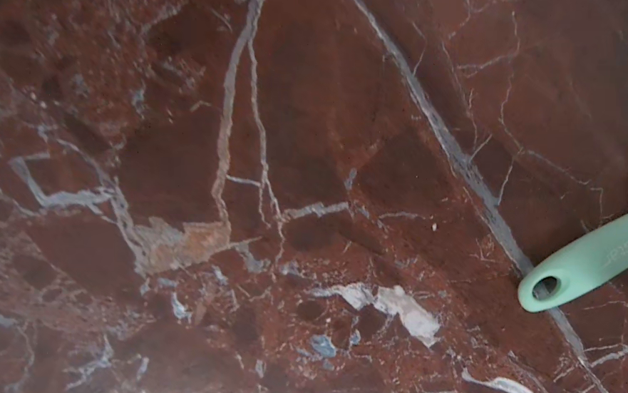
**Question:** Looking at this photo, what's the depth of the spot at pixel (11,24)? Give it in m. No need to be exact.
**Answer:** 0.21 m.

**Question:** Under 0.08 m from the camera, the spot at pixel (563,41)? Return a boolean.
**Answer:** False

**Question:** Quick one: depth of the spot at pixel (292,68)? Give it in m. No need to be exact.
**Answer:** 0.20 m.

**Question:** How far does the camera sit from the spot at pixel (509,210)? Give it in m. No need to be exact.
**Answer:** 0.20 m.

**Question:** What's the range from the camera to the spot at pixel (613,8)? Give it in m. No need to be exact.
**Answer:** 0.20 m.

